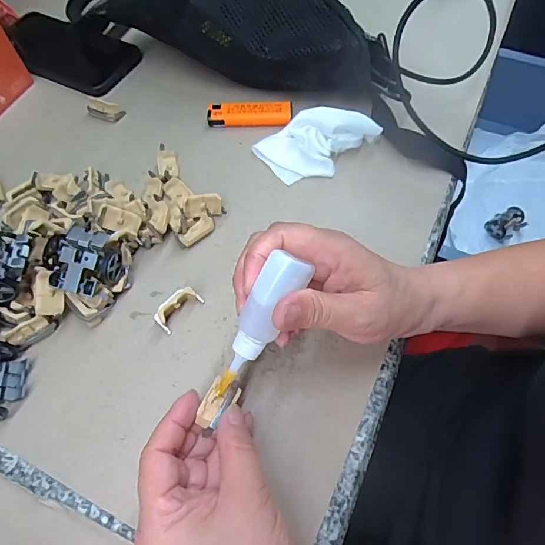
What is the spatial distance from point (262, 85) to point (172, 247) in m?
0.193

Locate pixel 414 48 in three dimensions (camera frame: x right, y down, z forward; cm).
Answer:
(14.4, -22.7, 44.3)

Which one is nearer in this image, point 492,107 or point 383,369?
point 383,369

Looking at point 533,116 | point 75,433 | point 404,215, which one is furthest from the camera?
point 533,116

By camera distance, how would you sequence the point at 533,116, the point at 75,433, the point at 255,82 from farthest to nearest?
the point at 533,116 → the point at 255,82 → the point at 75,433

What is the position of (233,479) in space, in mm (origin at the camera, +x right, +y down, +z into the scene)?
(-19, 104, 218)

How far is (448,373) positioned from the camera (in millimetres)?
368

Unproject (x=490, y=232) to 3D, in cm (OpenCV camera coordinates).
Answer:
(32.5, -5.9, 65.1)

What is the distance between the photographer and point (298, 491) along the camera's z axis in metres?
0.261

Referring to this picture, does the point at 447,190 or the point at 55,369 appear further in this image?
the point at 447,190

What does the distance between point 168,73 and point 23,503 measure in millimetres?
412

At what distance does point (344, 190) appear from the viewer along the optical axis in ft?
1.240

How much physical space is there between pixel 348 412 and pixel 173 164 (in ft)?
0.850

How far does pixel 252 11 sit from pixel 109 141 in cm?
17.6

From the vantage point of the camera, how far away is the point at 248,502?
0.209m

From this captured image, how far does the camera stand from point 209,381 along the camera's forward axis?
11.69 inches

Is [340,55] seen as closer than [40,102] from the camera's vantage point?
Yes

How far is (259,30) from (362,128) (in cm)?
12.7

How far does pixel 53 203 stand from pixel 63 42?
0.262 metres

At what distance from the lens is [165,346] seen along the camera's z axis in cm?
31.1

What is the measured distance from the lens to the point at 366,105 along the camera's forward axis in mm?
408

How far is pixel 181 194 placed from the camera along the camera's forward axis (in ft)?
1.227

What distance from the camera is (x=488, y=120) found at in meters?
0.770
